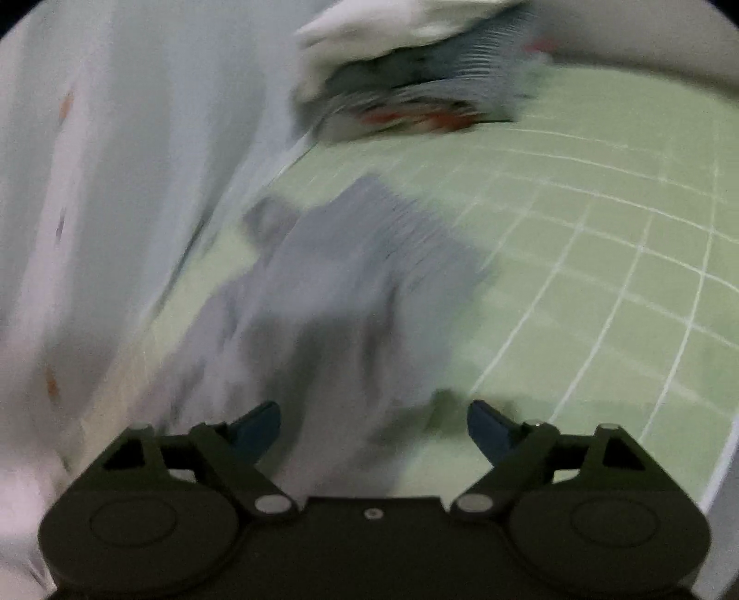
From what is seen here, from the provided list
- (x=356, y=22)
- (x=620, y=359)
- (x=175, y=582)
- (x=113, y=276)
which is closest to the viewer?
(x=175, y=582)

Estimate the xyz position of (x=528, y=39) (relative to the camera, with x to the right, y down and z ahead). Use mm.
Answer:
(175, -322, 273)

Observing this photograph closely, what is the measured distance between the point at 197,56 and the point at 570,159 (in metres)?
0.56

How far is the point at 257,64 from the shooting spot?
0.45 m

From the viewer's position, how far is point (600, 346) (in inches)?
6.04

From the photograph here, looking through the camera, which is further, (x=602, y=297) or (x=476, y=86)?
(x=476, y=86)

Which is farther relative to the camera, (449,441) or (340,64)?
(340,64)

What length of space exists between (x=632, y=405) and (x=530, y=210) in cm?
15.5

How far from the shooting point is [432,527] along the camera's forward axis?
50 millimetres

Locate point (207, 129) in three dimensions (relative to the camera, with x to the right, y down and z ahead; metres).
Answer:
(-0.280, -0.311, 0.458)

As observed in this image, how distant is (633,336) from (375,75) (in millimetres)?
367

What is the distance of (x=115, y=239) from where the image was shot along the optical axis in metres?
0.42

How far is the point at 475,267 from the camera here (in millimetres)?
223

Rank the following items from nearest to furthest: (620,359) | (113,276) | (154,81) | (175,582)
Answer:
(175,582), (620,359), (154,81), (113,276)

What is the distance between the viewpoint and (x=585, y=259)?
18.4 centimetres

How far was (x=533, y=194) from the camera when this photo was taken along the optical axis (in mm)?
233

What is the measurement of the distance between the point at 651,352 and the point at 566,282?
2.66 inches

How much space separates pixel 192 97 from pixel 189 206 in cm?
18.8

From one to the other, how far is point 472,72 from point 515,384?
30.6 centimetres

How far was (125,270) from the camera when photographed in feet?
1.48

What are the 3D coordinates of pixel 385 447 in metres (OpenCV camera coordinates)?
(0.005, 0.072, 0.183)

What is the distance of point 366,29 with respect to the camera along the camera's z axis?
0.24m

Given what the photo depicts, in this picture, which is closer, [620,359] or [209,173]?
[620,359]
